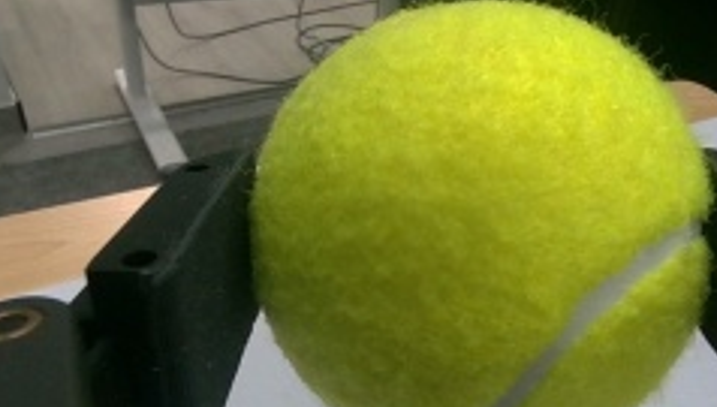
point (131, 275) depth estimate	0.08 metres
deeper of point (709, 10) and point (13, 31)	point (13, 31)
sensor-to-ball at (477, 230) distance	0.08 metres
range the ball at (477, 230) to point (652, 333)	0.03 metres
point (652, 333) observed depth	0.08 metres
